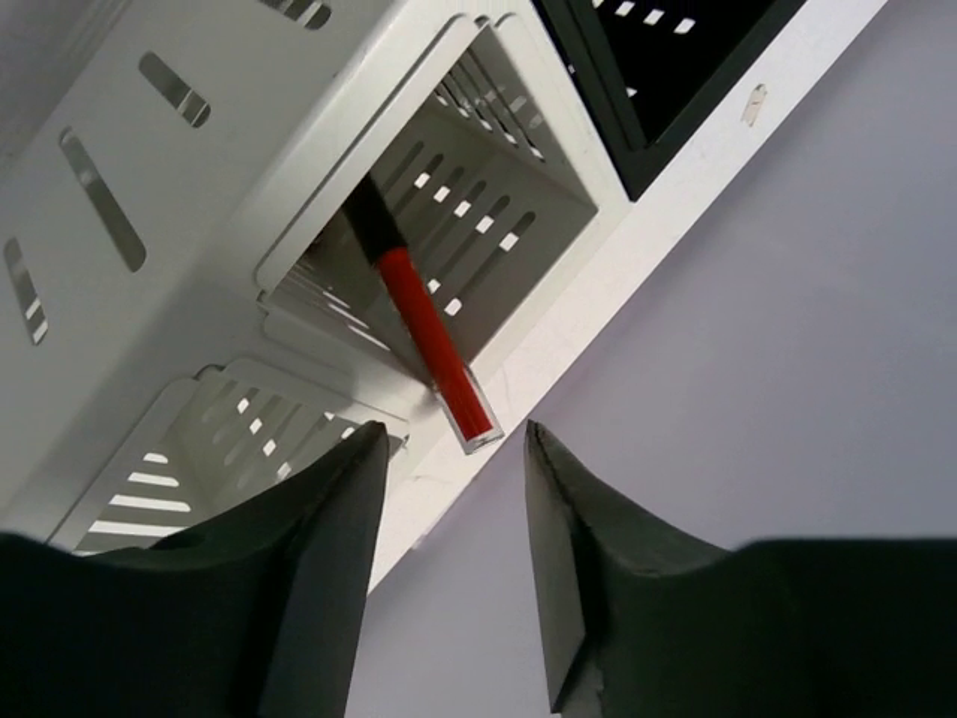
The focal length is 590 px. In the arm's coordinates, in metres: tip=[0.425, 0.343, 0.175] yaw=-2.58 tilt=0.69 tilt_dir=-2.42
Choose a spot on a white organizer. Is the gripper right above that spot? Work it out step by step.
White organizer: pixel (214, 135)
Where the gripper would land: (397, 375)
Offset right in the image ≈ -0.023 m
Offset up in the image ≈ 0.065 m
Image right, in the arm's axes = (cos(yaw), sin(yaw)) = (cos(-2.58), sin(-2.58)) = (-0.846, -0.533)
Image up, in the arm's axes = (-sin(yaw), cos(yaw)) = (0.533, -0.846)
Move = offset right × image right + offset up × image up = -0.023 × (-0.846, -0.533) + 0.065 × (0.533, -0.846) = (0.054, -0.043) m
Target = tip + move = (0.425, 0.343) + (0.054, -0.043) = (0.479, 0.300) m
Length of the move = √(0.054² + (-0.043)²) = 0.069 m
Lined up (within 0.02 m)? 0.069 ≥ 0.02, so no
